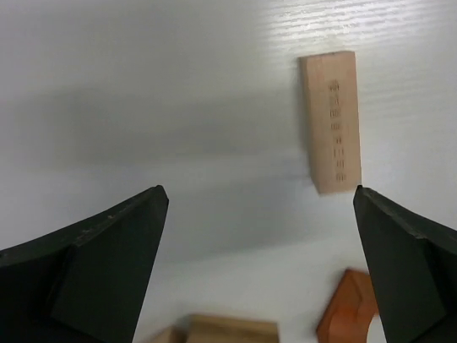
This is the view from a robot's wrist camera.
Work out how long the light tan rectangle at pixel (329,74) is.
0.074 m
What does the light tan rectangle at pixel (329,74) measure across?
0.026 m
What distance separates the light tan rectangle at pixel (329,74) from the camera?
0.164 m
